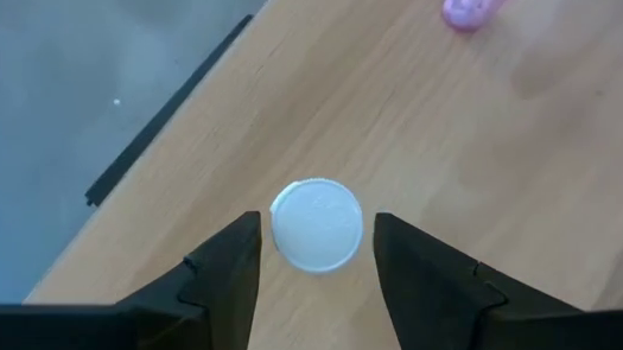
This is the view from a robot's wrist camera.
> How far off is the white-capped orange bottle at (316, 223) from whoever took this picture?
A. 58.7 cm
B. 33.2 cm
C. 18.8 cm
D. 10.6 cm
D
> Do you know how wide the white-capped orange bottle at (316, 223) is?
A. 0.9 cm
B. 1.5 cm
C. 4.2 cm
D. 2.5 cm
D
